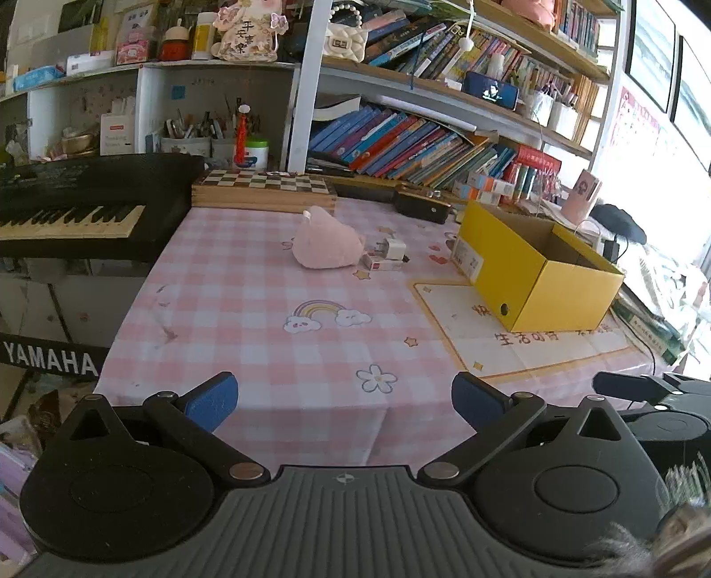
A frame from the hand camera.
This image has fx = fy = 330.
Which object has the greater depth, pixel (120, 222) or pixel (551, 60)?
Pixel (551, 60)

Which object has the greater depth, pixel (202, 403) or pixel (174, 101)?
Pixel (174, 101)

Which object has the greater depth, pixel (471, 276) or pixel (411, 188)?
Pixel (411, 188)

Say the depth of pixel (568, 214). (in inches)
31.5 inches

